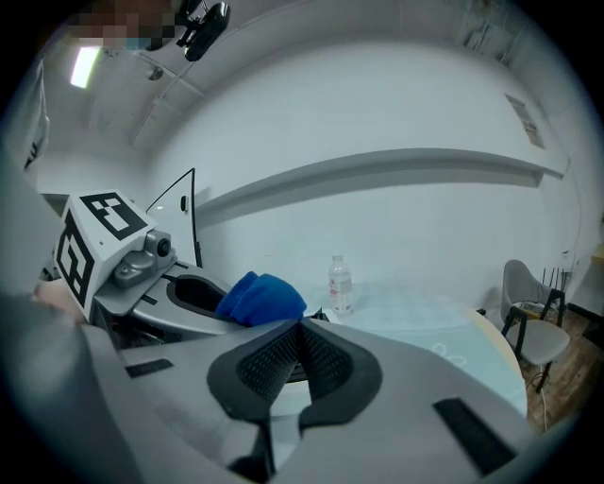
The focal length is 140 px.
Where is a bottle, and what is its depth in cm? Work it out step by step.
Position in the image: (341, 281)
Edges: (338, 255), (342, 314)
Span in pixels = sqrt((342 - 338)^2 + (314 - 255)^2) = 59 px
Actual span: about 21.6 cm
Depth = focal length * actual span / span in pixels = 140 * 21.6 / 59 = 51.3 cm
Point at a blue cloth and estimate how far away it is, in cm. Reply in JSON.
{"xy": [262, 300], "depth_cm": 10.8}
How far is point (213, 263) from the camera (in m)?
1.201
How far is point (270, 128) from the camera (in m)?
0.801
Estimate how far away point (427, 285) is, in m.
0.709
